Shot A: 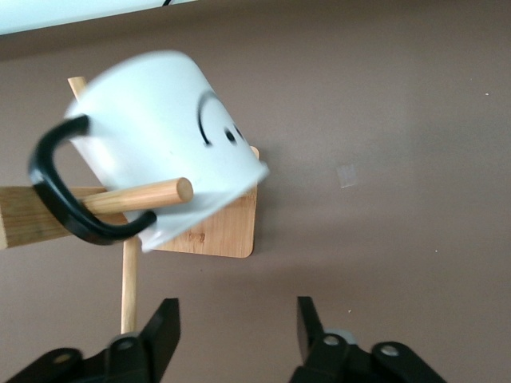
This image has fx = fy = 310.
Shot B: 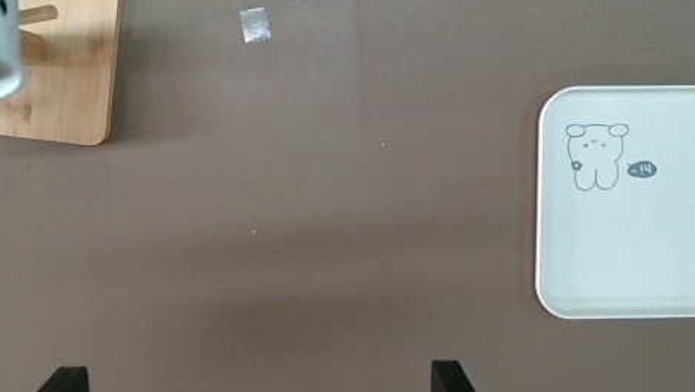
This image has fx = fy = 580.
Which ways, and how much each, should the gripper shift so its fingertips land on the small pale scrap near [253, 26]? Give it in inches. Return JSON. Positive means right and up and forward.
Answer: {"right_in": -1.4, "up_in": 5.9, "forward_in": 15.4}
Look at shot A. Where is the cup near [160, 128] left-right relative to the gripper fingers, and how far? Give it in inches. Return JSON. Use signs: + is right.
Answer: {"right_in": -1.4}
